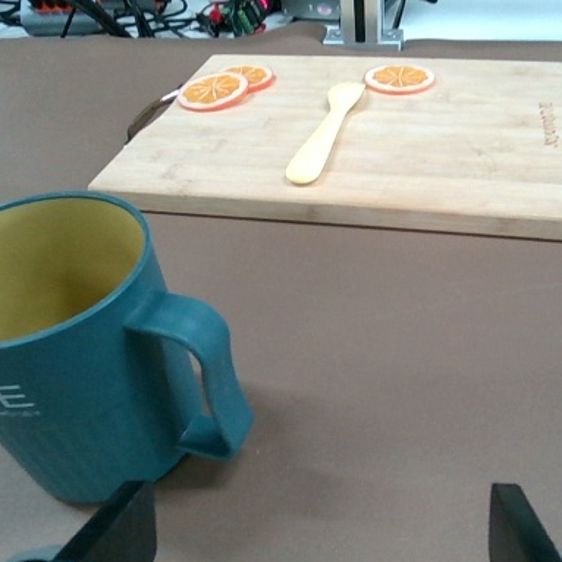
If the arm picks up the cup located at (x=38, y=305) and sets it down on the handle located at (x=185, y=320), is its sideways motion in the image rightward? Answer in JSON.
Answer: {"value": "yes"}
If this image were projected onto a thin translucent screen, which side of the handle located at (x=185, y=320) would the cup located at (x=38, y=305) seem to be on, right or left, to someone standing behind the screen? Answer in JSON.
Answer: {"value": "right"}
